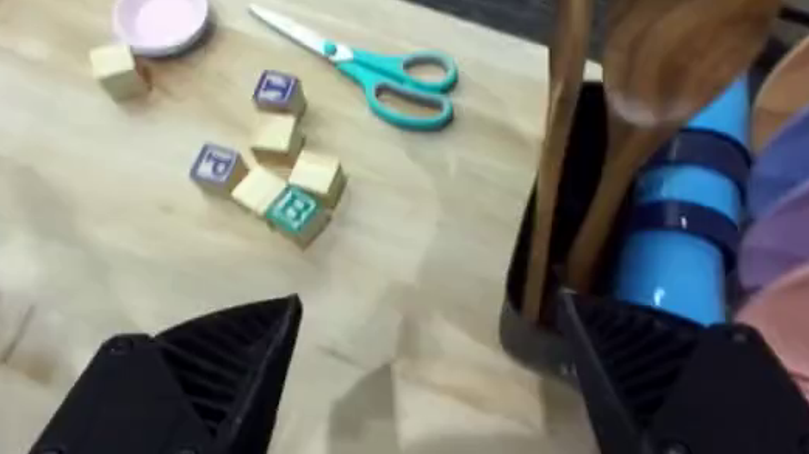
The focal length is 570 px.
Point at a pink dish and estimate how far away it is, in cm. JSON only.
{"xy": [161, 8], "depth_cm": 49.3}
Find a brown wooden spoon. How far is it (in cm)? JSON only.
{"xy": [575, 27], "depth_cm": 21.6}
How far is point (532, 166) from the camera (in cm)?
45.6
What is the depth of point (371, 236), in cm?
42.9
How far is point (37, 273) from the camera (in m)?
0.411
